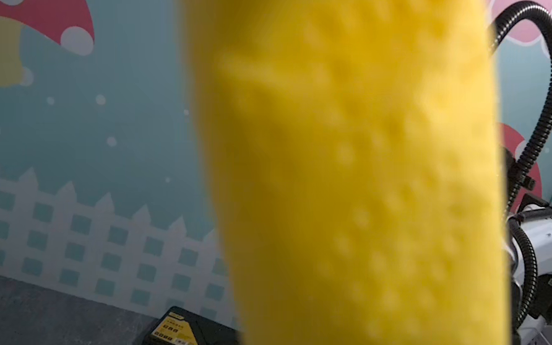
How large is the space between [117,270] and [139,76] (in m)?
0.325

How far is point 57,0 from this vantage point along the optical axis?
0.712 metres

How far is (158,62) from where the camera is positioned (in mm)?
714

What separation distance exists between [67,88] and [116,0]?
0.502 feet

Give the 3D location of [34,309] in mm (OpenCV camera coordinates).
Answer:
(-346, 189, 752)

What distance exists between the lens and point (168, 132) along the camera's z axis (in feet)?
2.445

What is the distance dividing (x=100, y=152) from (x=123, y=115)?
0.071 meters

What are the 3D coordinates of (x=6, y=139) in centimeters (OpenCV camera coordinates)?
(-41.0, -5.4, 78.8)

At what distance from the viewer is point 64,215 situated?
81.4 centimetres

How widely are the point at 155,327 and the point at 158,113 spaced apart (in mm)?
316

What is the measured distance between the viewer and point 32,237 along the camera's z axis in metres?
0.835

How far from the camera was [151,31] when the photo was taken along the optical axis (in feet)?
2.305

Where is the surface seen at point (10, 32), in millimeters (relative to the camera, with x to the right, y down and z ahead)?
(-385, -202, 737)

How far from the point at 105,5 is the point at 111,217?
12.80 inches

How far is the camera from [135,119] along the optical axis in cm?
74.7

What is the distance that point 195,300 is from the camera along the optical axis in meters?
0.831

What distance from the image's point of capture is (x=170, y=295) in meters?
0.834
